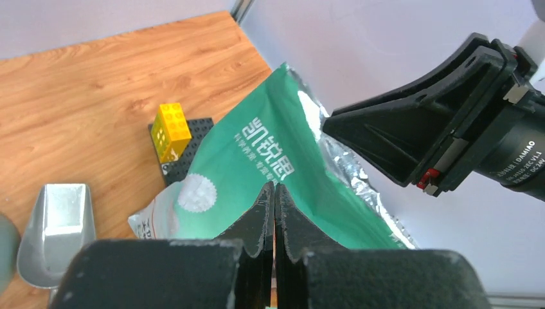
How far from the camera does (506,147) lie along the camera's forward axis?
0.546 feet

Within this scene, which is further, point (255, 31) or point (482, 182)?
point (255, 31)

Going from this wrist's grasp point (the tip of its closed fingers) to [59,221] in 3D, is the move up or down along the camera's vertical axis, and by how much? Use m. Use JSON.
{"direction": "down", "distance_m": 0.074}

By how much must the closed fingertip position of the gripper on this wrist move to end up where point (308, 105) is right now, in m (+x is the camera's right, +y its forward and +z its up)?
(0.027, 0.079, 0.060)

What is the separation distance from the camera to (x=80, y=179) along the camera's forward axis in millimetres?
433

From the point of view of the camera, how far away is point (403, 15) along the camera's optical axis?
0.54m

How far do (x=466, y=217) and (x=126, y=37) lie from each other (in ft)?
2.87

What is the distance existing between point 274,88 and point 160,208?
19.1cm

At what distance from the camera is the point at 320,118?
0.23 meters

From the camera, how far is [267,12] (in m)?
0.72

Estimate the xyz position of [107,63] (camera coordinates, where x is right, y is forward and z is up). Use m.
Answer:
(-0.321, 0.520, 0.177)

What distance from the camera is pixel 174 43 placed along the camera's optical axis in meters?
0.61

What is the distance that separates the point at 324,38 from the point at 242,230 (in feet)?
2.19

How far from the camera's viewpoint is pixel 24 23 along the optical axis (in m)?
0.41

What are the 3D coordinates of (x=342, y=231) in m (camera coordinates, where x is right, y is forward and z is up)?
(0.055, 0.232, -0.062)

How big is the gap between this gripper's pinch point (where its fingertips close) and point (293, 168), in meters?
0.09

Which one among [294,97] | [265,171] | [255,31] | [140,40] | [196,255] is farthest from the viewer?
[255,31]

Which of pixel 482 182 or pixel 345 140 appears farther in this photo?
pixel 482 182

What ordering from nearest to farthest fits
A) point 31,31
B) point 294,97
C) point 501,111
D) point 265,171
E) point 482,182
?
point 501,111
point 294,97
point 265,171
point 31,31
point 482,182

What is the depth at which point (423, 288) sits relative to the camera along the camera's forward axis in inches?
1.24

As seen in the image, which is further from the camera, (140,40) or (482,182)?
(482,182)

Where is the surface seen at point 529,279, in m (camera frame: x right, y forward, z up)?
(0.604, 0.660, -0.292)

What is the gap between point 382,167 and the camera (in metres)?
0.22

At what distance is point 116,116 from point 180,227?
31.7 centimetres

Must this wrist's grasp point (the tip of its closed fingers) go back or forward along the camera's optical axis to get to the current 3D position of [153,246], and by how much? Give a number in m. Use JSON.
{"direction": "back", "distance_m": 0.115}

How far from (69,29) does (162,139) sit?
0.822ft

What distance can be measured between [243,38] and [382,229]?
661mm
